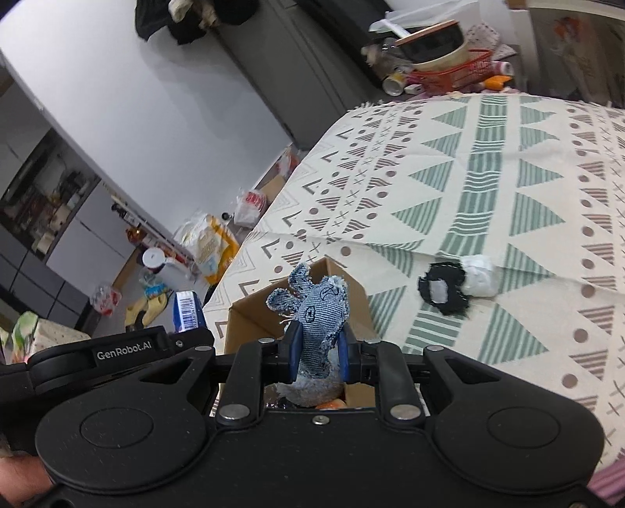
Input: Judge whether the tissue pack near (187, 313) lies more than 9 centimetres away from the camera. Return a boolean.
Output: True
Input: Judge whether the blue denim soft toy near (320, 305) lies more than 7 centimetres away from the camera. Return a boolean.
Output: True
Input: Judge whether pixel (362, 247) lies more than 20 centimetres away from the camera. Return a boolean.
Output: True
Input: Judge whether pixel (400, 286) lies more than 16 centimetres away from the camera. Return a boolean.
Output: True
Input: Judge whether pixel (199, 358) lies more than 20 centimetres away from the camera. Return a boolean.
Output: False
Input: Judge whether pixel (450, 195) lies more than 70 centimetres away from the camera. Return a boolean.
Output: False
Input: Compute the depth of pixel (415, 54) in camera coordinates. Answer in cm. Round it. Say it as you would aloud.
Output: Forty-nine centimetres
